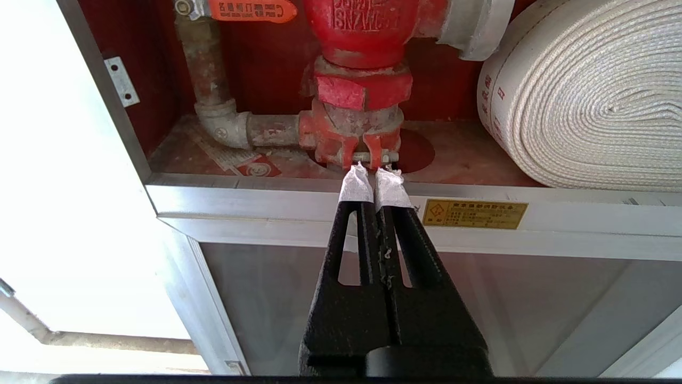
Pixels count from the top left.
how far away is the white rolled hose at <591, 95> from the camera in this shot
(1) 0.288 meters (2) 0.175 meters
1
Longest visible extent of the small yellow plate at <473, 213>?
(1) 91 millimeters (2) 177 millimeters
1
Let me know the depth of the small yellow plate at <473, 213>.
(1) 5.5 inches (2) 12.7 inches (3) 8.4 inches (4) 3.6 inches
2
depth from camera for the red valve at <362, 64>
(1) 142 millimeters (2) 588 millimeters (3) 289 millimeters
3
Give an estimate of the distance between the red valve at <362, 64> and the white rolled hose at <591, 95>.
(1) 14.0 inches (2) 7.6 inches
2
